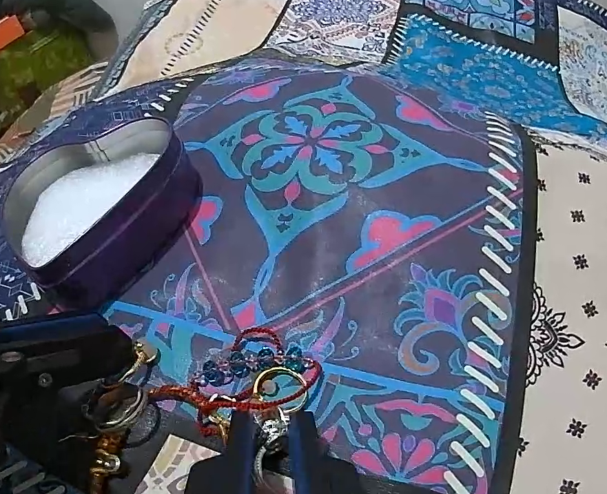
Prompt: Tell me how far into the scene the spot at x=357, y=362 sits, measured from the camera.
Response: It's roughly 0.143 m from the lens.

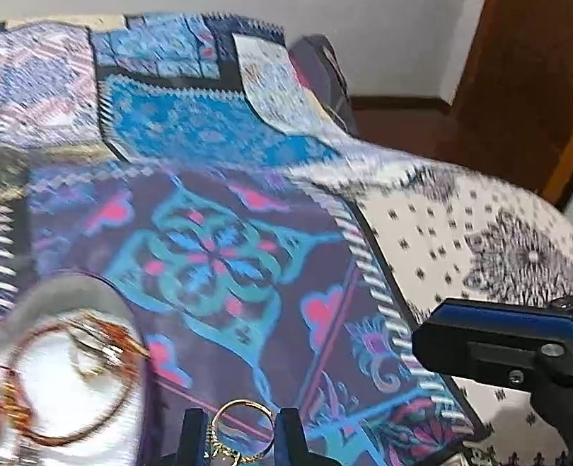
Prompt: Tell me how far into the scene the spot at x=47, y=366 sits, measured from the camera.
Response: It's roughly 0.147 m from the lens.

